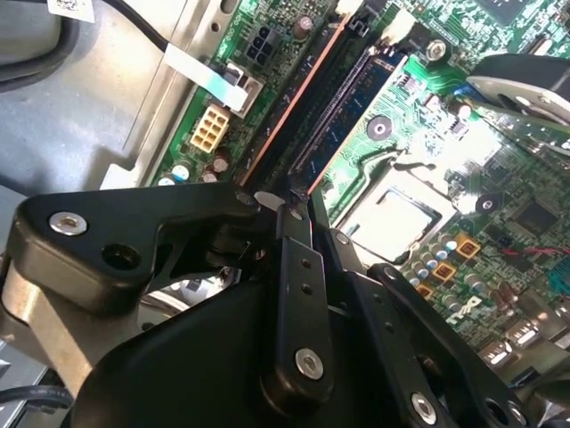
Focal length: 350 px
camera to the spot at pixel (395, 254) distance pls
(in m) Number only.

0.19

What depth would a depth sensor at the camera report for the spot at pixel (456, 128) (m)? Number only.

0.17

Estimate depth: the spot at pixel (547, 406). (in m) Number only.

0.17

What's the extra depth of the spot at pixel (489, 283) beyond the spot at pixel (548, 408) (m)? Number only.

0.04

